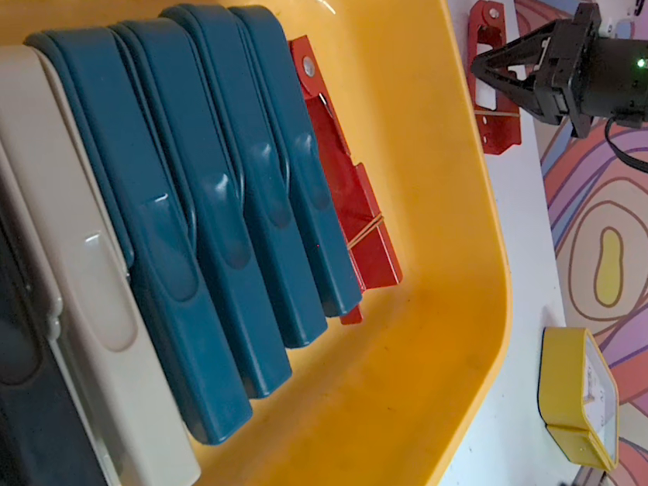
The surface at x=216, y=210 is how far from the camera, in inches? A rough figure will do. I'd estimate 8 inches.
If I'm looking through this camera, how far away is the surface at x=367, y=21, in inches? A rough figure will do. It's about 13 inches away.
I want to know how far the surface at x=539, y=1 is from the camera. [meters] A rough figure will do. Roughly 0.67 meters.
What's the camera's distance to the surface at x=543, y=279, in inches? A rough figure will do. I'd estimate 24 inches.
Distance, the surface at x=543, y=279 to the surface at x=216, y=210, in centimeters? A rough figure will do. The distance is about 51 centimeters.
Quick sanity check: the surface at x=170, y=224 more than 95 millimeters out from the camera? Yes
